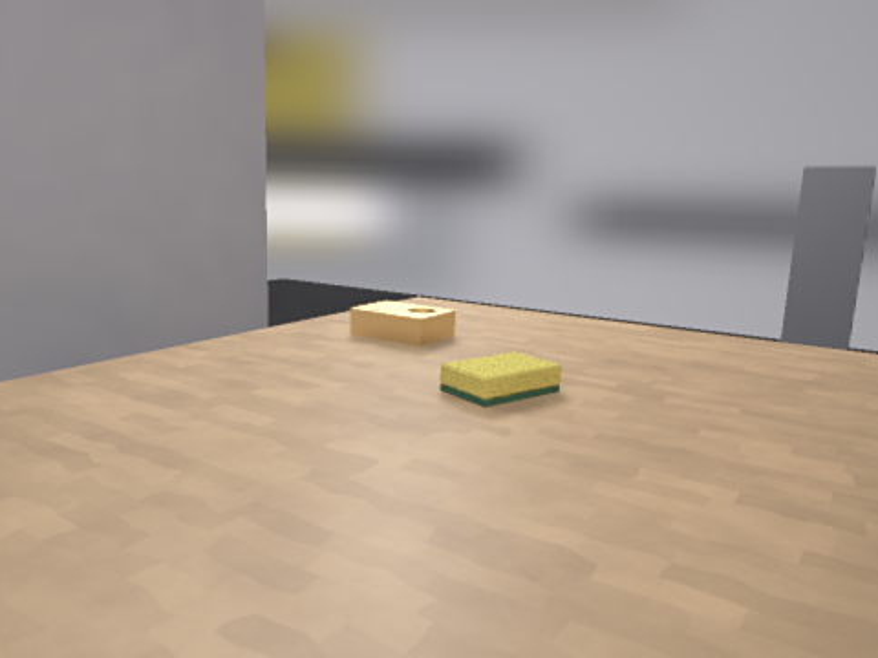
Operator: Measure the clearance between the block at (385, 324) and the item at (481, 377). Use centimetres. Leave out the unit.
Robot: 14.7
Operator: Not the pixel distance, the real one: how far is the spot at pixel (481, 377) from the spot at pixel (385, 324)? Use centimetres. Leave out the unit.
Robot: 25.8
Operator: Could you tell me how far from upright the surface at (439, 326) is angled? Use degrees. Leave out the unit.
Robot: 1
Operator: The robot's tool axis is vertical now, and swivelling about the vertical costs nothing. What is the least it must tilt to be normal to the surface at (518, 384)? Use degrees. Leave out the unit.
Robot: 90
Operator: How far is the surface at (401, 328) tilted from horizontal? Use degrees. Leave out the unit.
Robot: 90
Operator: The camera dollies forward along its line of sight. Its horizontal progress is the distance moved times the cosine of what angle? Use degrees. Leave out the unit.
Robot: 11
